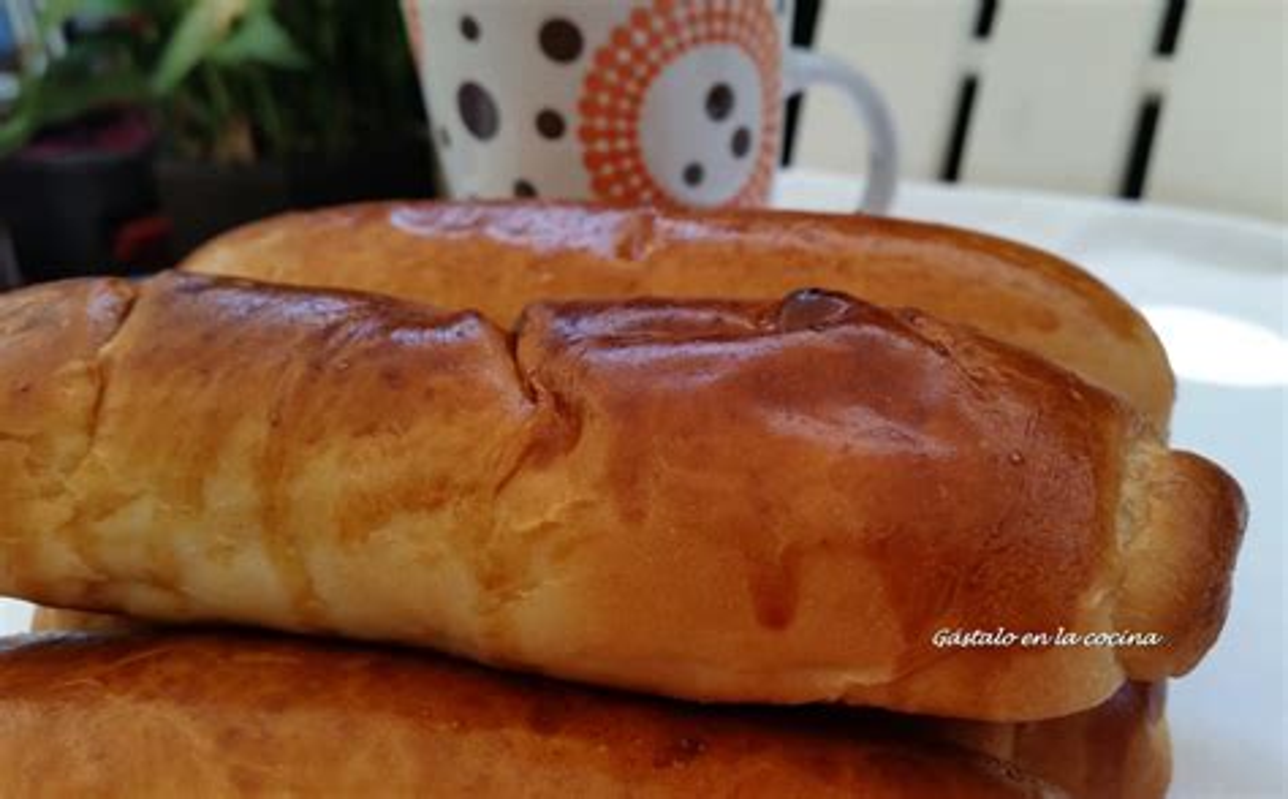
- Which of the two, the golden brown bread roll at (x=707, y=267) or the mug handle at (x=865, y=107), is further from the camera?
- the mug handle
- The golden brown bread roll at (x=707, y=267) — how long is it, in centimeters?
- 15.8 centimeters
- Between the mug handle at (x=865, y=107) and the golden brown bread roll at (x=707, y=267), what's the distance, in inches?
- 4.0 inches
